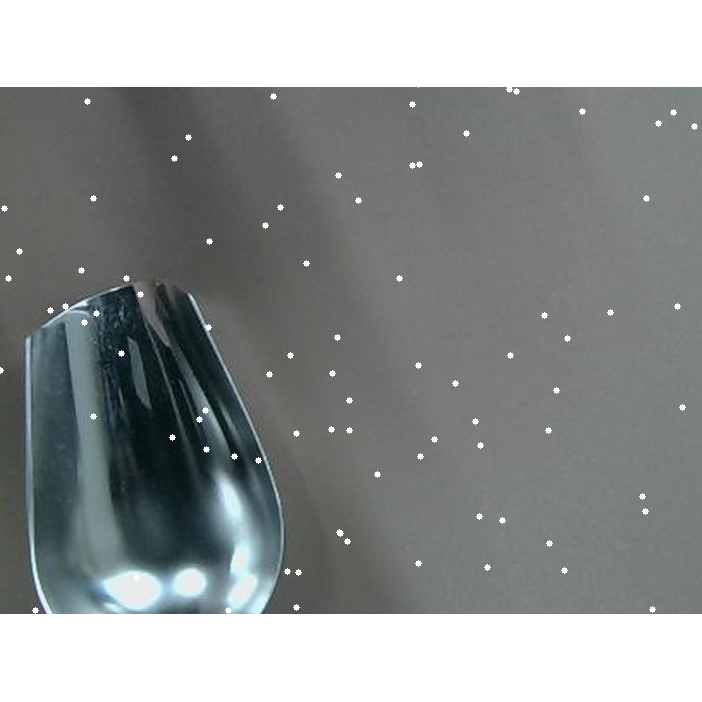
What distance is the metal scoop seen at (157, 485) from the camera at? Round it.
Looks like 12 inches.
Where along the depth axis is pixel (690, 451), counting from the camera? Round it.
It's about 12 inches away.
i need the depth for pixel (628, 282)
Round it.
About 12 inches.
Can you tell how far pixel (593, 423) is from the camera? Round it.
Close to 12 inches.
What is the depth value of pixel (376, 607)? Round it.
That's 13 inches.
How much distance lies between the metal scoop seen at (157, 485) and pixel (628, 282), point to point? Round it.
It comes to 8 inches.
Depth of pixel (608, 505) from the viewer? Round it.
Its depth is about 12 inches.
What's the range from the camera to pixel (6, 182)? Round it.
About 13 inches.
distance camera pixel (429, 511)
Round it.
It's roughly 13 inches from the lens.
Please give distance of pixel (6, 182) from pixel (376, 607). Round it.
Looks like 9 inches.
